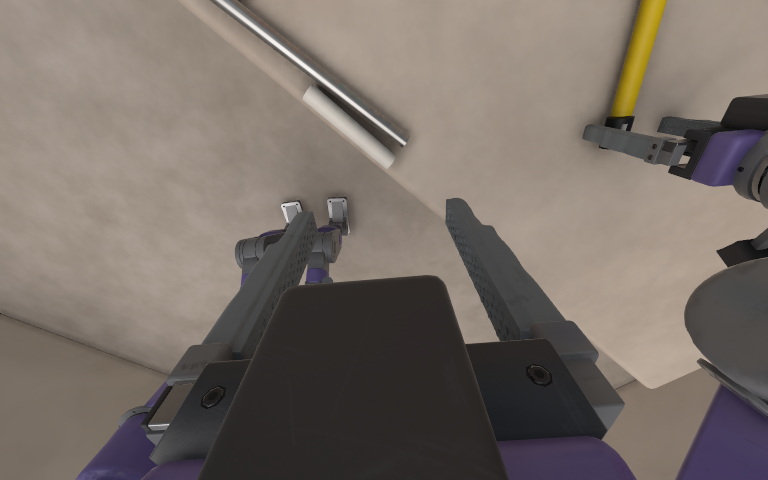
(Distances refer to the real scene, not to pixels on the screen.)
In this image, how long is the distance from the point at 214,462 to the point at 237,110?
121.2cm

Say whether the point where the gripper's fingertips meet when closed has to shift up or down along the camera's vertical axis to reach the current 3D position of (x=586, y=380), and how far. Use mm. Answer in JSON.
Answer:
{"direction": "down", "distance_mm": 47}

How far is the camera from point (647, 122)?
33.0 cm

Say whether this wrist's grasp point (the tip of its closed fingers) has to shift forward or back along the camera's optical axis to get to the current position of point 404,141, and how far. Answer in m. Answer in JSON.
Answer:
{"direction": "forward", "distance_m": 0.153}

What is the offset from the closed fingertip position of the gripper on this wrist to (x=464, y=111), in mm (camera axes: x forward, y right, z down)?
(152, 98, -138)

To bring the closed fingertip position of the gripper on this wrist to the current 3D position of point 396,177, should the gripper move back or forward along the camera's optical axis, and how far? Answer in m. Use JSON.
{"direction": "forward", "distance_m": 0.194}

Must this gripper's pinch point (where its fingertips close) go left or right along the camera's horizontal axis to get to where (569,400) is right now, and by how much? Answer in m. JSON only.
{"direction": "right", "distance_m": 0.037}

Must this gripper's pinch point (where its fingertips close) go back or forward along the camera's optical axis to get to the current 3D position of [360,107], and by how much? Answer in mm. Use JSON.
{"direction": "forward", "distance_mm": 134}

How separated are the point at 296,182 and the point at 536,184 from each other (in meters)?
0.979

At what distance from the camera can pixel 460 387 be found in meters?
0.032

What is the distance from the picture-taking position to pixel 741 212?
1.293 feet

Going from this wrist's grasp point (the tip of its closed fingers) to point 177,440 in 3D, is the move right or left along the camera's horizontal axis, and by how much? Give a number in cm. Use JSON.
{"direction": "left", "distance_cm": 3.6}

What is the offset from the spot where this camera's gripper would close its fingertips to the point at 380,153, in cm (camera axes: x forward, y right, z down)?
(15.2, -0.2, -8.9)

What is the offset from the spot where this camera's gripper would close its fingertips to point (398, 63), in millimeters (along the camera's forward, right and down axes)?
(127, 18, -179)

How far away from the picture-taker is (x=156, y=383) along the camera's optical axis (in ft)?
5.623

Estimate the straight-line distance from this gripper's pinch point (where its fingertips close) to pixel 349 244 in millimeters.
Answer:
1144

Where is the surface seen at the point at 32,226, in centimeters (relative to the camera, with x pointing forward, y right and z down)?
(122.4, -159.7, -6.1)

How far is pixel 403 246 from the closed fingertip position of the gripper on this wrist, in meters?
1.147

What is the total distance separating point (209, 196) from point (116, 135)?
0.370 metres

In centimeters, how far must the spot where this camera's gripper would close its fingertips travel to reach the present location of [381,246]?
114.1
